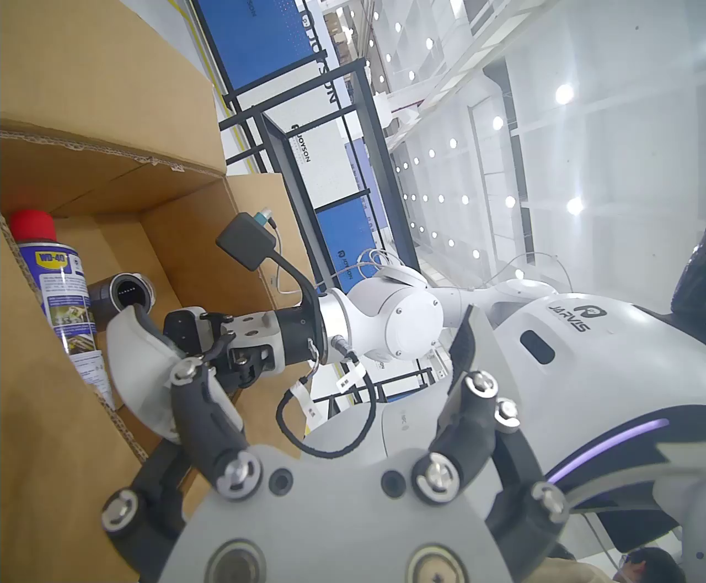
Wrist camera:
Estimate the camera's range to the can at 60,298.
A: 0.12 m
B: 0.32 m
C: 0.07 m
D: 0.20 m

D

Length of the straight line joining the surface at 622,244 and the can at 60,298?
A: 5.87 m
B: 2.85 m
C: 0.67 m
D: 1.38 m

A

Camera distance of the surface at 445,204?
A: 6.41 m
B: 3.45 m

A

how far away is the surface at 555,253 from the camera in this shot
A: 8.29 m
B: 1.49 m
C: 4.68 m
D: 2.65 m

C

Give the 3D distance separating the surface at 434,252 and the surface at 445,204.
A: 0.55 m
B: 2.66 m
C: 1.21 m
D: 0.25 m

C

